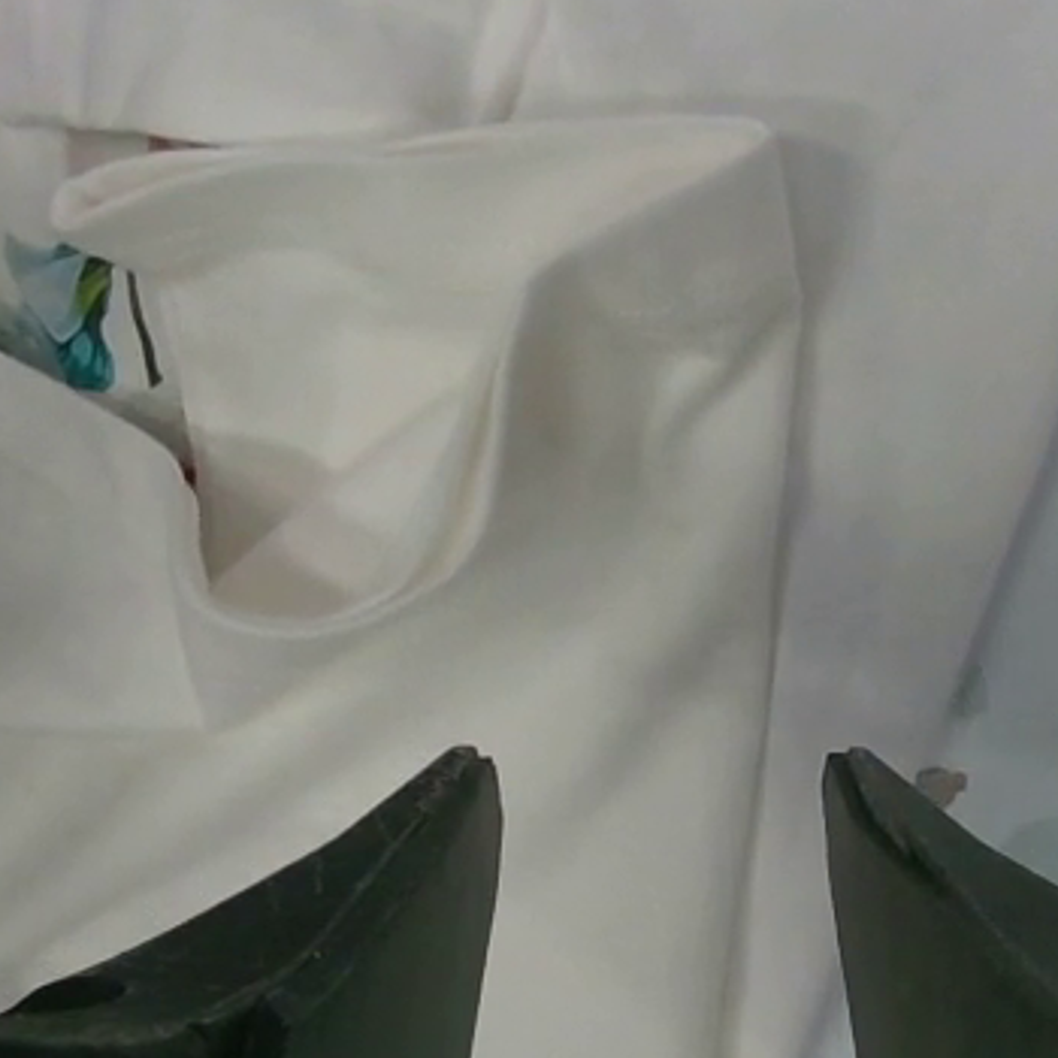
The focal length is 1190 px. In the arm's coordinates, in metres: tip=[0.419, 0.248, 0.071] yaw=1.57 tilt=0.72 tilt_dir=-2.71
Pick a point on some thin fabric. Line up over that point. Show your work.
Thin fabric: pixel (406, 210)
Going straight down, the gripper lands at: (773, 664)
Error right in the image: about -0.053 m
Error up in the image: about 0.072 m
Image right, in the arm's axes = (cos(yaw), sin(yaw)) = (cos(1.57), sin(1.57)) = (0.001, 1.000)
Image up, in the arm's axes = (-sin(yaw), cos(yaw)) = (-1.000, 0.001)
Move = error right * image right + error up * image up = -0.053 * (0.001, 1.000) + 0.072 * (-1.000, 0.001) = (-0.072, -0.053) m
New position = tip + move = (0.419, 0.248) + (-0.072, -0.053) = (0.347, 0.195) m
Length of the move = sqrt((-0.072)^2 + (-0.053)^2) = 0.089 m
Lined up before moving (within 0.02 m)? 0.089 >= 0.02, so no
